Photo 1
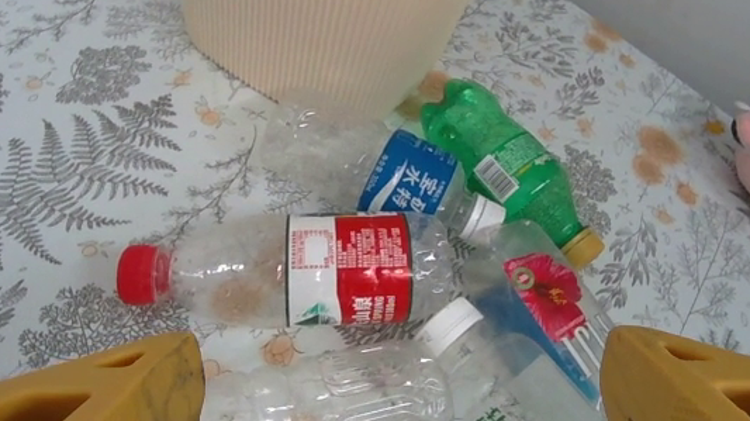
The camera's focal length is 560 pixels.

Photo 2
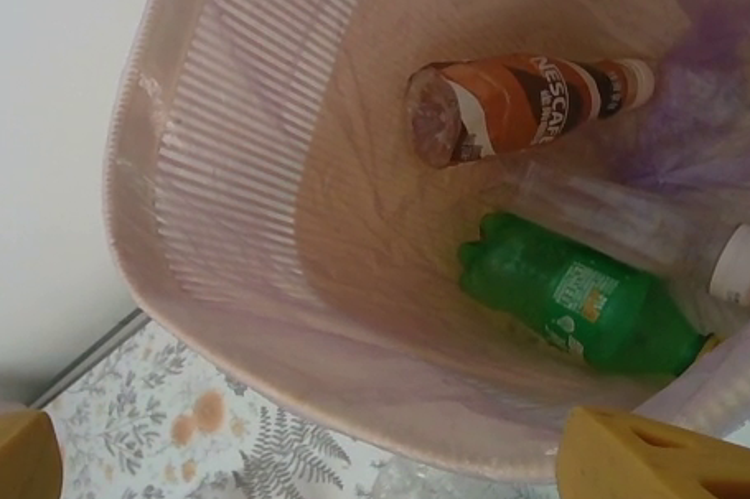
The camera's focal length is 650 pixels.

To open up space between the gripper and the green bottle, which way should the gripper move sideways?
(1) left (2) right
1
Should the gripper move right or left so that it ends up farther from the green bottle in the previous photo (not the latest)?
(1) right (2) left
2
